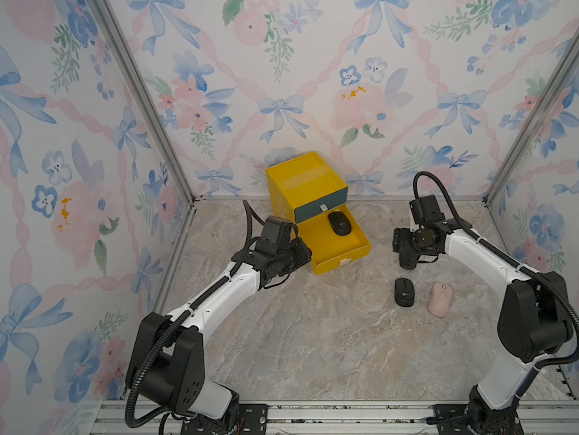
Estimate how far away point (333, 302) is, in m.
0.960
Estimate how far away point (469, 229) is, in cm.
65.5
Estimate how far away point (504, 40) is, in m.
0.838
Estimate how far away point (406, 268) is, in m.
1.031
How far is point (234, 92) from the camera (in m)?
0.954
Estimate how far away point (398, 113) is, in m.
1.005
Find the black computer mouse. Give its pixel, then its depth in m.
(404, 287), 0.967 m
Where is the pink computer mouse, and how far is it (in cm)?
(439, 299), 94.2 cm
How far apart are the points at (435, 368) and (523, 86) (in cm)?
85.3
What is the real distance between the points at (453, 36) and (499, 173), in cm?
54.4
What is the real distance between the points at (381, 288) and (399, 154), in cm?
48.5
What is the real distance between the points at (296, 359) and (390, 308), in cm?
31.5
